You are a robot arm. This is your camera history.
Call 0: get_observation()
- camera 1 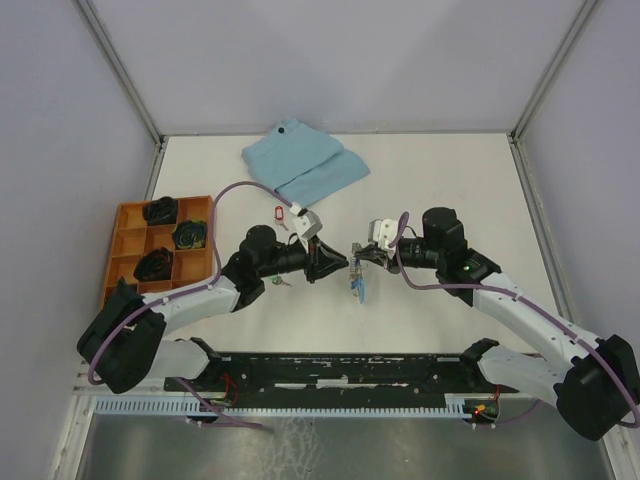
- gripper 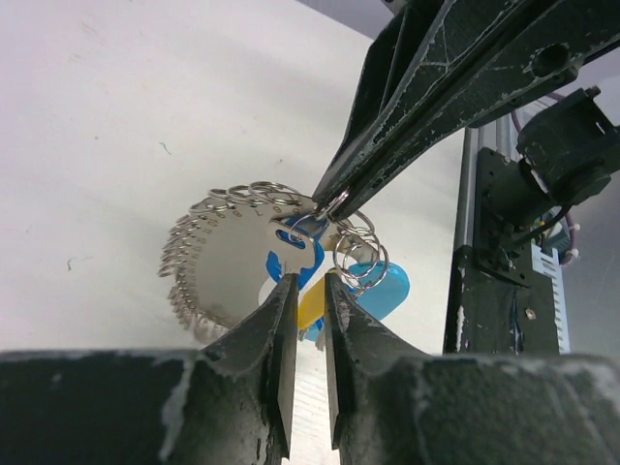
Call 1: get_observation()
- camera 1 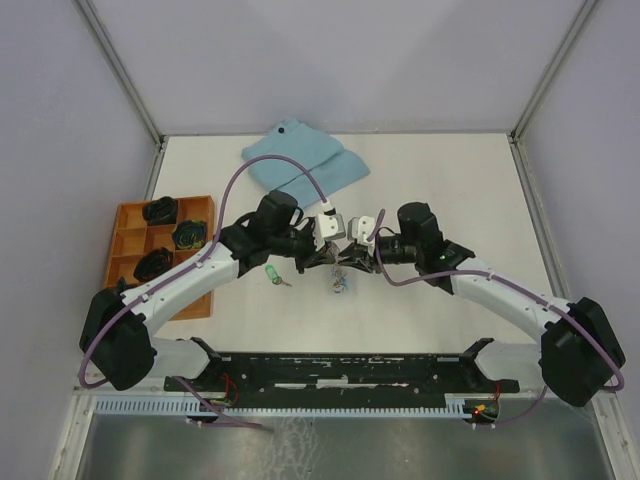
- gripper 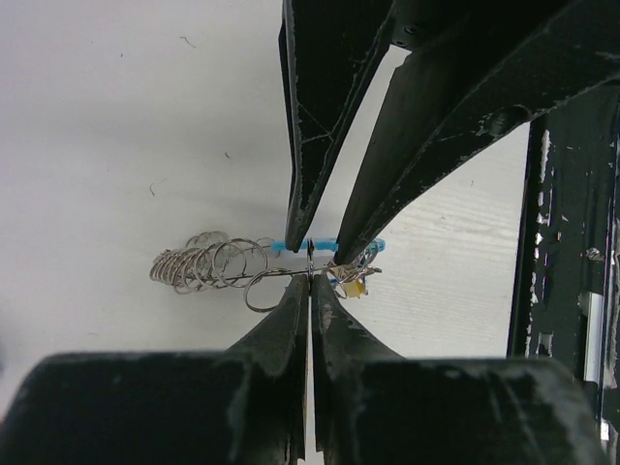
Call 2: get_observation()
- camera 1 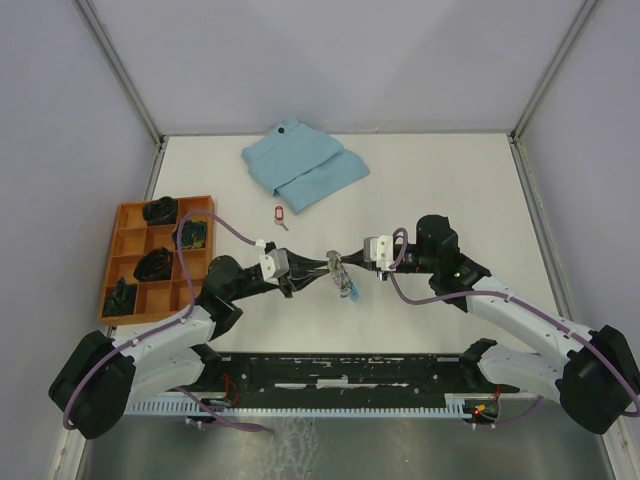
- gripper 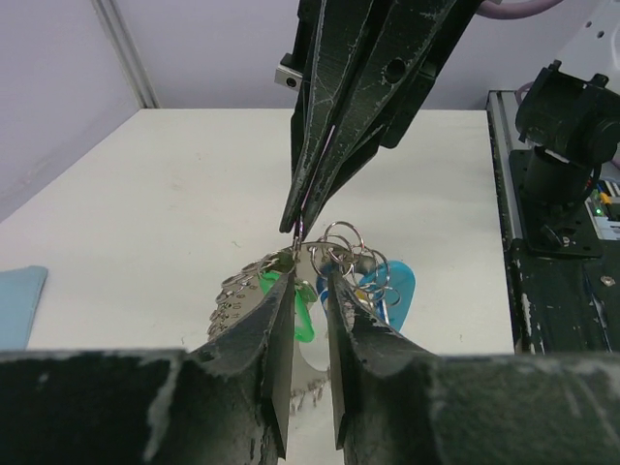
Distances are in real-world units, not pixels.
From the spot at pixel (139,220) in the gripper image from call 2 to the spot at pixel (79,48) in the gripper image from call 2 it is 40.9 centimetres.
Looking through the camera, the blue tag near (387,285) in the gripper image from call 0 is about 17.3 centimetres away.
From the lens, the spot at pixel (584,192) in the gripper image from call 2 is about 41.0 centimetres away.
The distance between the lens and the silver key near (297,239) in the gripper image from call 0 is 15.4 centimetres.
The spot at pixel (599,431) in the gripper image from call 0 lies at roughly 3.0 centimetres from the camera.
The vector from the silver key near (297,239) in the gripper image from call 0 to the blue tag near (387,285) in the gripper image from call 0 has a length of 4.9 centimetres.
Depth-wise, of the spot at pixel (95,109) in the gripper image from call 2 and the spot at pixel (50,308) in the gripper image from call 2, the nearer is the spot at pixel (50,308) in the gripper image from call 2.
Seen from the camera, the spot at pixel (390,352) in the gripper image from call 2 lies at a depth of 7.5 centimetres.
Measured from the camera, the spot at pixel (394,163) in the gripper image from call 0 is 12.3 centimetres away.
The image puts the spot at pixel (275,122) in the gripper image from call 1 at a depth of 31.9 centimetres.
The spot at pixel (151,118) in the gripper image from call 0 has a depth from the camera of 36.5 centimetres.
